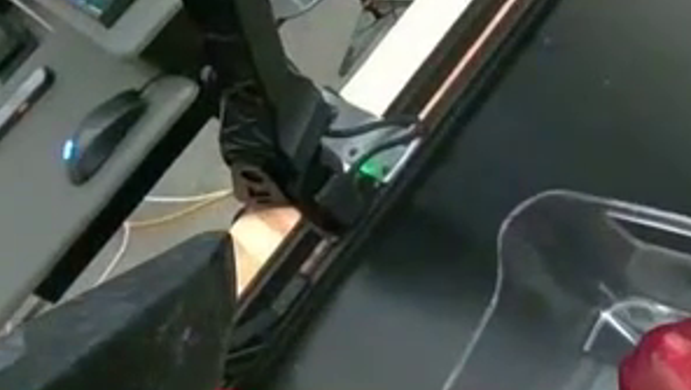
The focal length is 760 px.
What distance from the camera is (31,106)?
3.913ft

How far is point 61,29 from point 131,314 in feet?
4.434

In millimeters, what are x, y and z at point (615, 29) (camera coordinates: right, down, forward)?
(221, -136, 593)

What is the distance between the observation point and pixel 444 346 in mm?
536

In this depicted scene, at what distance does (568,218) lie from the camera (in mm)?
404

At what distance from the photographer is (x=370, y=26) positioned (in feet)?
8.643

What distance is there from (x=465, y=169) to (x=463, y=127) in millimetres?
48

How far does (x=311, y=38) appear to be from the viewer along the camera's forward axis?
2.880 m

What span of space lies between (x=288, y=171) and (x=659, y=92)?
277 mm

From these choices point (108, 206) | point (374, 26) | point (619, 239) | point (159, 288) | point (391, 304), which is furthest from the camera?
point (374, 26)

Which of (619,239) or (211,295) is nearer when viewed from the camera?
(211,295)

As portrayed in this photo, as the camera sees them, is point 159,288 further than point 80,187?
No

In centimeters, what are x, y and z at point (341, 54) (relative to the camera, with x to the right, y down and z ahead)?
(-0.6, -49.4, 266.5)

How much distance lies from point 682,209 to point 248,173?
1.010 ft

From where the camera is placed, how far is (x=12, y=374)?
7.0 cm

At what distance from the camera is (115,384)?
7.9cm

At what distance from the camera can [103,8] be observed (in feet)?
3.040

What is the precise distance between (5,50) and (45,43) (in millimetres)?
2139

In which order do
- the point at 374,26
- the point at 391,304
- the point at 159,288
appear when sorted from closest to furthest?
the point at 159,288
the point at 391,304
the point at 374,26

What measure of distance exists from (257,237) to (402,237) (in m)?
0.176

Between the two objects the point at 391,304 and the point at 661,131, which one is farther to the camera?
the point at 391,304

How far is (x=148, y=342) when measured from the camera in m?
0.085

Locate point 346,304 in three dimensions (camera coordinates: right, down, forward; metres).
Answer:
(0.003, 0.087, 0.625)
